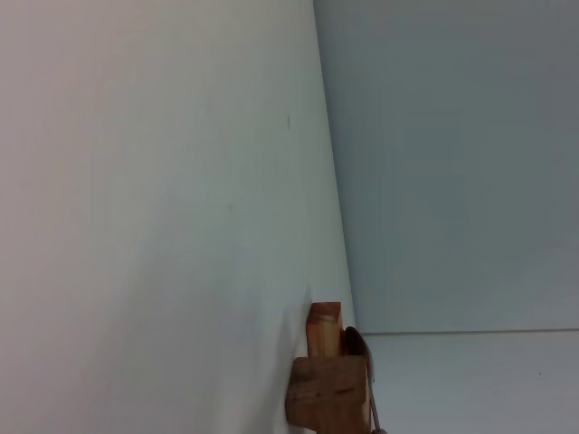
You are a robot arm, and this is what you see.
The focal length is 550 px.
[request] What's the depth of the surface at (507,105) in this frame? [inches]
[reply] Approx. 20.3 in
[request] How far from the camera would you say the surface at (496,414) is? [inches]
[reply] Approx. 26.2 in
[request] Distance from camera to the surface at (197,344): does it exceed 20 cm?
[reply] No
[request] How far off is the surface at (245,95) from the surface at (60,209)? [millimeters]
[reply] Approx. 121 mm
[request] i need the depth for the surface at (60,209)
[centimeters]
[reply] Approx. 7.4 cm
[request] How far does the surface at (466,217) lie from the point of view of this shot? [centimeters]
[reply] Approx. 55.6 cm
